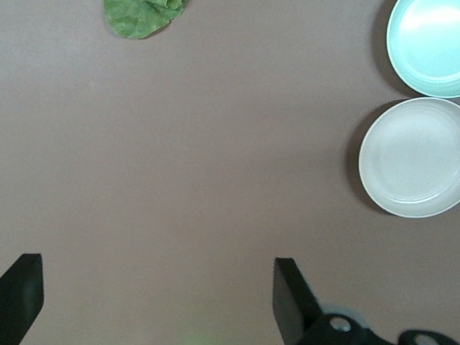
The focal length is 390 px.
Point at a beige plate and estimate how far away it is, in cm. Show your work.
Position in the image: (422, 157)
Endpoints: (421, 98), (421, 217)
Span in the image = 217 − 98 = 119 px
Actual span ≈ 19.5 cm
Depth = focal length × actual span ÷ span in the image = 390 × 19.5 ÷ 119 = 63.9 cm
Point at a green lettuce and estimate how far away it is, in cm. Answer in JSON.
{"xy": [143, 1], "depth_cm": 60.3}
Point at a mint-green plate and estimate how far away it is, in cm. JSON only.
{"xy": [447, 30], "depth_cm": 60.2}
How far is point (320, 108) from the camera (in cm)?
63.3
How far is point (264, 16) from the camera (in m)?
0.611
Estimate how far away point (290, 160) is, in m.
0.649
